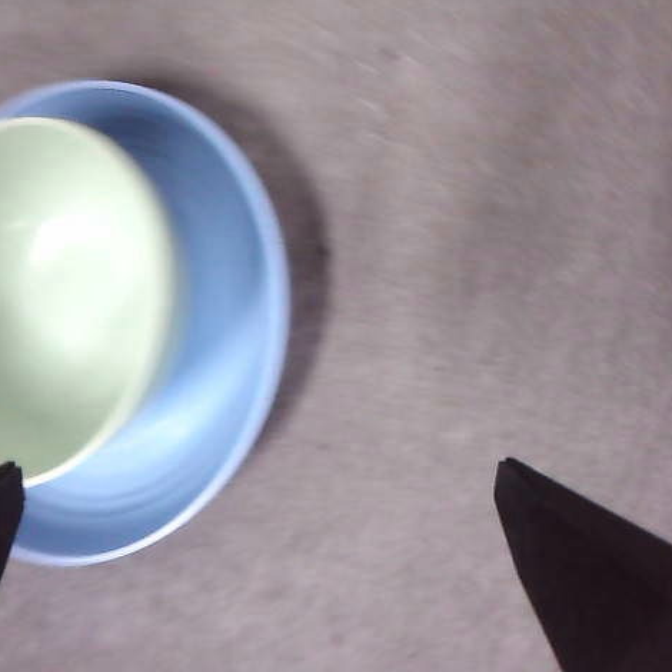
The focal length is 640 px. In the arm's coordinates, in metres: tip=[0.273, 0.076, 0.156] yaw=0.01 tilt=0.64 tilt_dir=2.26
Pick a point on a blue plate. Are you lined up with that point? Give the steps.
Blue plate: at (176, 453)
Where the gripper would land if lowered vertically: (410, 443)
Error right in the image: about -0.098 m
Error up in the image: about -0.008 m
Image right, in the arm's axes = (cos(yaw), sin(yaw)) = (cos(0.01), sin(0.01)) = (1.000, 0.010)
Image up, in the arm's axes = (-sin(yaw), cos(yaw)) = (-0.010, 1.000)
Move = error right * image right + error up * image up = -0.098 * (1.000, 0.010) + (-0.008) * (-0.010, 1.000) = (-0.098, -0.009) m
New position = tip + move = (0.273, 0.076) + (-0.098, -0.009) = (0.175, 0.067) m
Length of the move = sqrt((-0.098)^2 + (-0.009)^2) = 0.098 m
Lined up (within 0.02 m)? 0.098 >= 0.02, so no
